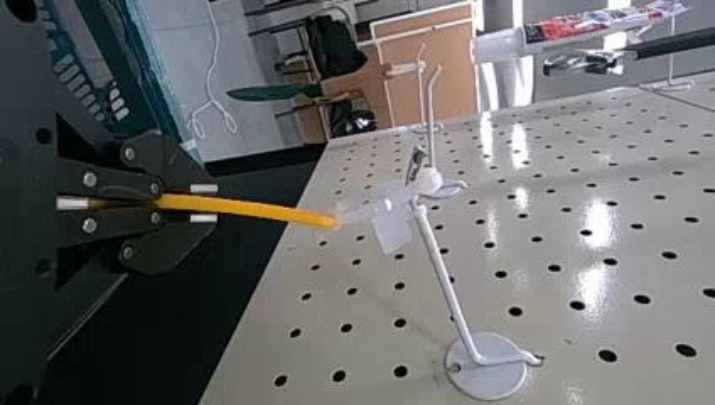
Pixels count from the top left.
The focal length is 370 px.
<question>How far is the surface at (601, 176) to the surface at (427, 324)? Tell me briefly.</question>
<answer>Straight line: 19.4 centimetres.</answer>
<question>Give me the depth of the surface at (267, 32). Tell me briefly.</question>
<answer>Depth: 331.5 centimetres.</answer>
<question>What depth does the camera see the surface at (653, 346) at? Tell me briefly.</question>
<answer>15.1 centimetres or so.</answer>
<question>Please tell me the depth of the surface at (427, 324) as seen from the camera. Answer in a sentence.</question>
<answer>I'd estimate 18.7 centimetres.</answer>
<question>Depth of the surface at (354, 80) from the viewer? Tell me briefly.</question>
<answer>Somewhere near 357.9 centimetres.</answer>
